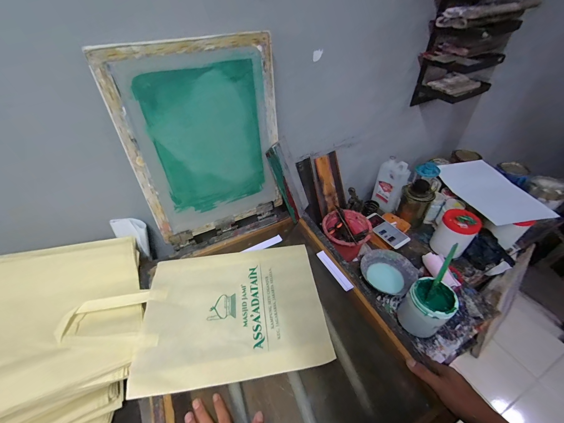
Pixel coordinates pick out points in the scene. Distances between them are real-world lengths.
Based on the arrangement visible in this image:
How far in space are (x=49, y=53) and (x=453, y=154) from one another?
1.394 m

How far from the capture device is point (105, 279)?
0.627m

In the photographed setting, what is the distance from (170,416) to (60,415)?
0.870ft

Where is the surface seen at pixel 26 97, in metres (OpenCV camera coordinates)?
(-0.591, -0.265, 0.567)

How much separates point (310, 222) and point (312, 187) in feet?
0.596

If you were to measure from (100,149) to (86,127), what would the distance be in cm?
6.3

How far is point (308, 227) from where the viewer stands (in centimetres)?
74.1

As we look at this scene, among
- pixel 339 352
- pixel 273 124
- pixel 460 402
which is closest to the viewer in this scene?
pixel 460 402

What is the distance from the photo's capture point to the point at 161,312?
0.548m

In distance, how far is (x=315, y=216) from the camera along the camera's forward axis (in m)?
0.890

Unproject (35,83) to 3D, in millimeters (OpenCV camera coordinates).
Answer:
(-567, -295, 565)

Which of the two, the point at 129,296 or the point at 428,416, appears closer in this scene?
the point at 428,416

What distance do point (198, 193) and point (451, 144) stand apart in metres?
1.190

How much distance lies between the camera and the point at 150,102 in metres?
0.503

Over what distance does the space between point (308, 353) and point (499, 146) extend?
1150mm

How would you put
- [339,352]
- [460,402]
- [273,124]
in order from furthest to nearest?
[273,124]
[339,352]
[460,402]

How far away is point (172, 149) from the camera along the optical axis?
1.844 feet

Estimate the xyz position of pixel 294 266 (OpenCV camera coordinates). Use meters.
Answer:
(0.033, 0.144, 0.640)

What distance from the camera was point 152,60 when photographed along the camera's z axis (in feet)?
1.549

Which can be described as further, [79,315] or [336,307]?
[336,307]

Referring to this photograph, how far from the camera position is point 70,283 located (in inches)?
23.18

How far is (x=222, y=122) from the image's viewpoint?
1.956ft
